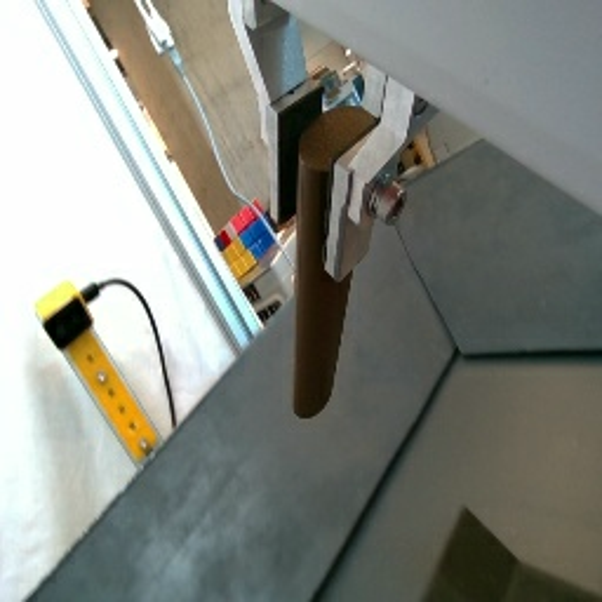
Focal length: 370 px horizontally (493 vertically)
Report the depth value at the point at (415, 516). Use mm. Approx. 334 millimetres
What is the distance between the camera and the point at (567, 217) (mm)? Approx. 355 millimetres
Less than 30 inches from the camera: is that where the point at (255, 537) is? Yes
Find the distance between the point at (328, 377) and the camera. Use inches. Approx. 8 inches
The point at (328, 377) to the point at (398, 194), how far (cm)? Approx. 11 centimetres
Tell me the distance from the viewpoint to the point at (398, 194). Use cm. Approx. 11 centimetres
